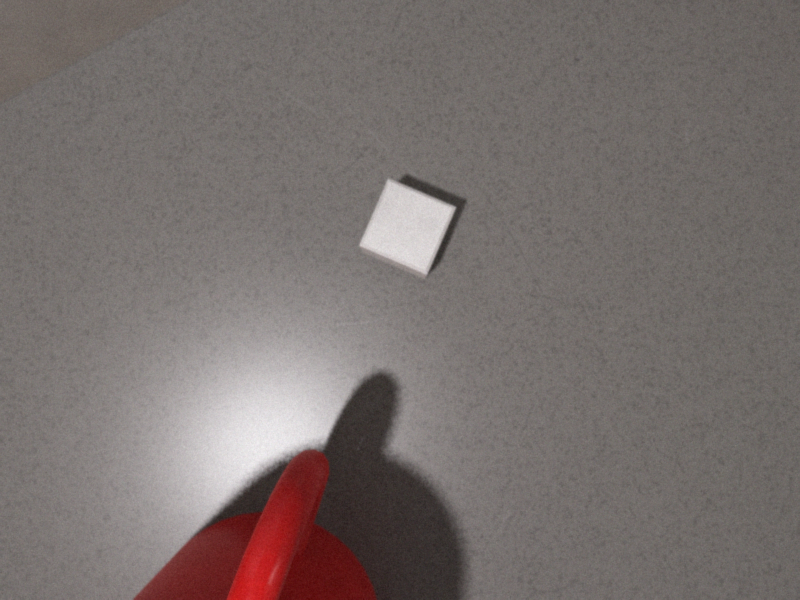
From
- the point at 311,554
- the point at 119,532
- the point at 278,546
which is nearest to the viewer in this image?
the point at 278,546

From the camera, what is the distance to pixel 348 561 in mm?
205

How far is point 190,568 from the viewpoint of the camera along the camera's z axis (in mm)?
170

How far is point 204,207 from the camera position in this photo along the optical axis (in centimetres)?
21.8

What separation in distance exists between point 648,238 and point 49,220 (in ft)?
0.69

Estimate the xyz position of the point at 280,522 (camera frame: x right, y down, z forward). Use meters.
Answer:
(-0.025, 0.046, 0.128)

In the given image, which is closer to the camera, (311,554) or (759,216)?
(311,554)

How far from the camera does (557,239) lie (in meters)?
0.22

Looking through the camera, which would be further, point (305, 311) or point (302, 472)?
point (305, 311)

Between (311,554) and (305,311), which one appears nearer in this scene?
(311,554)

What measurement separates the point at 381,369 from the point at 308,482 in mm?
78

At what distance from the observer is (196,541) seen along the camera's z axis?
20.0 cm

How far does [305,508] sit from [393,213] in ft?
0.31

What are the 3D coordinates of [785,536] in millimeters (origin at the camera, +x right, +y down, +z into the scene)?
(134, 82, 214)

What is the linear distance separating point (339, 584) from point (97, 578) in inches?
3.62

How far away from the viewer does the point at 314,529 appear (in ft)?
0.69

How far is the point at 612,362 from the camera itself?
0.22 metres

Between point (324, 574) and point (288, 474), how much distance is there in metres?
0.06

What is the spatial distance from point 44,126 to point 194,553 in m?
0.15

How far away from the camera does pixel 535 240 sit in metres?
0.22

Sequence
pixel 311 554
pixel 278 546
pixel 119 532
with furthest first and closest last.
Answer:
pixel 119 532
pixel 311 554
pixel 278 546

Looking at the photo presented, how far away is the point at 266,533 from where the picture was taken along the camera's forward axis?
0.414 feet

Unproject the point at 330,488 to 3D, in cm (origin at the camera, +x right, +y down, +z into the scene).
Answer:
(-2.4, 6.5, 21.5)
